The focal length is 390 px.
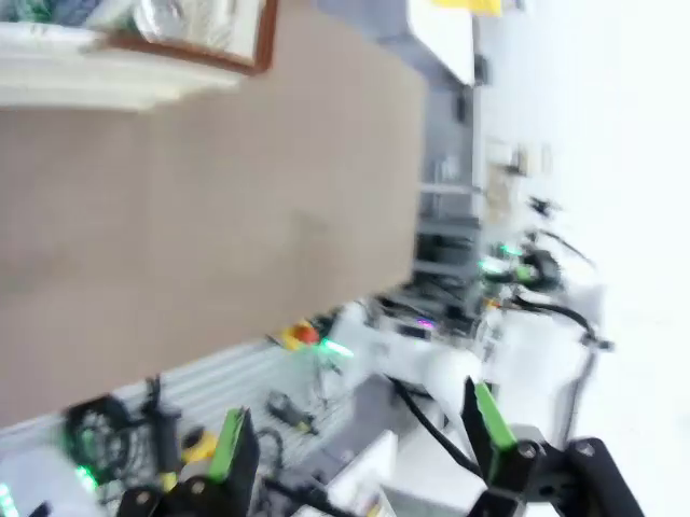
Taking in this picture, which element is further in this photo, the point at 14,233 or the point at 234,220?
the point at 234,220

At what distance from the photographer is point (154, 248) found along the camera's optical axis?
0.44 meters

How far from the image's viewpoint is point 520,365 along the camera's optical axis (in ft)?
10.79

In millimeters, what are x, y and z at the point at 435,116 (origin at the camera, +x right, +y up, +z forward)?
(837, 1396, 3437)

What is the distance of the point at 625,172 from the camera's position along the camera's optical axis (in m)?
3.01

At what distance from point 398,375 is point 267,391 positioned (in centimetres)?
31.7

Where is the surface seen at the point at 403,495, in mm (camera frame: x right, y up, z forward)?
(158, -631, 937)

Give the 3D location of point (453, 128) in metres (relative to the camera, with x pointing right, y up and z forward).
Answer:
(1.128, 1.436, 3.841)

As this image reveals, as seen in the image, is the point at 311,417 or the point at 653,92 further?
the point at 653,92

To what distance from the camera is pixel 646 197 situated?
2912mm

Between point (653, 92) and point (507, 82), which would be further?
point (507, 82)

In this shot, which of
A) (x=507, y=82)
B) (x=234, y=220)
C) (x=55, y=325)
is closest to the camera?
(x=55, y=325)

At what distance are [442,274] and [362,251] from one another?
82.68 inches

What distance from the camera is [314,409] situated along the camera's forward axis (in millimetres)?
1032

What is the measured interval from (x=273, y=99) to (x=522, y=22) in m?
4.14

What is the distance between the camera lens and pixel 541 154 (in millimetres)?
2511

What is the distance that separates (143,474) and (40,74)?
65.3 cm

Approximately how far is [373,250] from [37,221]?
2.291ft

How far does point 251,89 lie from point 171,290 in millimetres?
307

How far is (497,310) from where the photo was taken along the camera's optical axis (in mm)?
3001

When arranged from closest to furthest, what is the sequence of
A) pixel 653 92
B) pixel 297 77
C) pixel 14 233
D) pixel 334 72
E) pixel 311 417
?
pixel 14 233, pixel 297 77, pixel 334 72, pixel 311 417, pixel 653 92

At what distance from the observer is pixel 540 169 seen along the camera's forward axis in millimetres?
2549

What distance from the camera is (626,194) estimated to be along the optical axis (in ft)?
9.95
